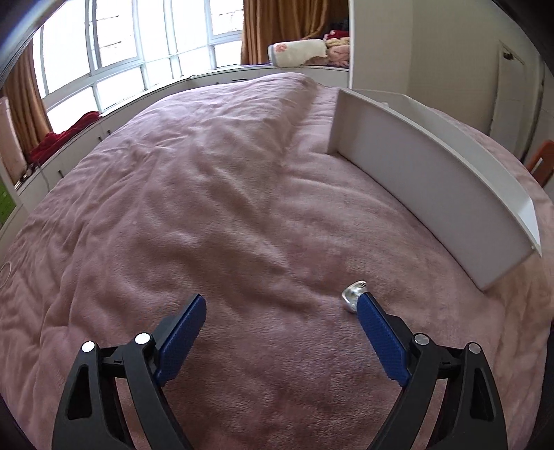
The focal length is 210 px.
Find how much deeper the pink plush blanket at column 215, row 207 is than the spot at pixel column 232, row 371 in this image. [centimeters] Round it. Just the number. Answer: 8
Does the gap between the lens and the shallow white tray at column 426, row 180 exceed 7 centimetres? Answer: Yes.
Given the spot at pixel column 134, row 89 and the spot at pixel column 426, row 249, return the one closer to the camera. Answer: spot at pixel column 426, row 249
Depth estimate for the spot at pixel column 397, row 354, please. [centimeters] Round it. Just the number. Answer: 7
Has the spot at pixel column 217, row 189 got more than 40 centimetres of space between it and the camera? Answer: No.
